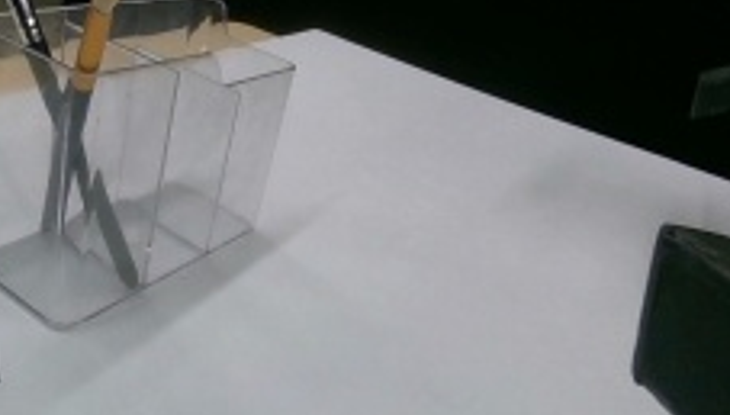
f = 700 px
camera to pixel (85, 207) distance pls
(in inches) Answer: about 9 inches
Can you tell how far pixel (487, 53) is from the camera in inches? Answer: about 50 inches
How far is pixel (107, 413) from where the picture was taken in inches? Answer: about 9 inches
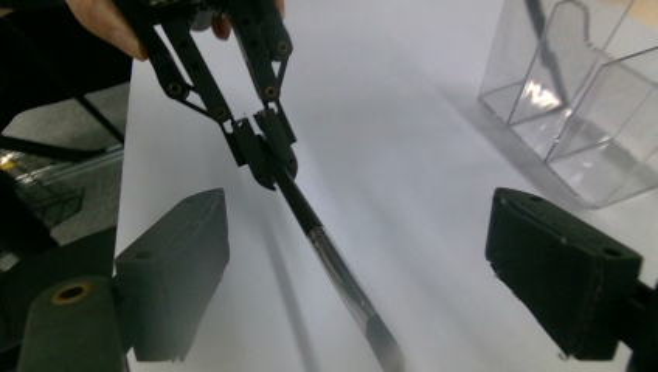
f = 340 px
camera to pixel (556, 296) distance pls
(in inches) Answer: about 3 inches
Can you tell how far pixel (436, 41) is from the camera in inches? Answer: about 13 inches
How far is pixel (528, 86) from where the picture was taken in inches? Answer: about 9 inches
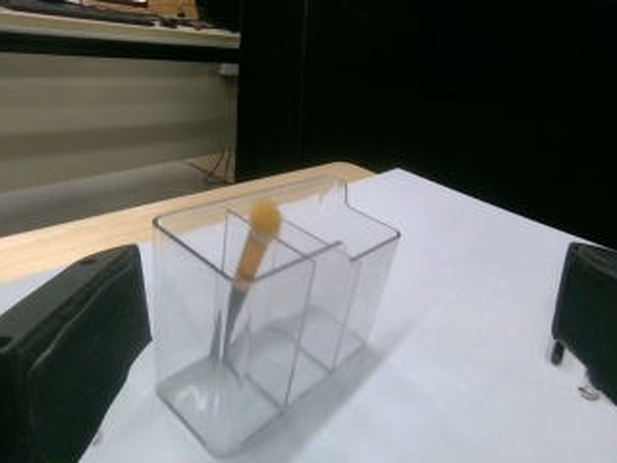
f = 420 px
camera to pixel (22, 201) distance pls
(in inches) Answer: about 61 inches
Can you tell how far pixel (573, 409) is from the camera in inches? Answer: about 10 inches
How far is pixel (577, 193) from where the picture was taken in inches? Answer: about 41 inches
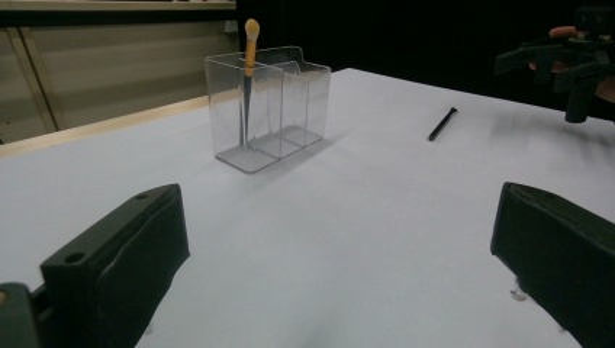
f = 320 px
camera to pixel (328, 73) distance pls
(in inches) Answer: about 14 inches
Can you tell how far pixel (450, 318) is from the camera in inches? Answer: about 7 inches
How far is pixel (254, 177) from where the picture was taken in inches? Answer: about 12 inches
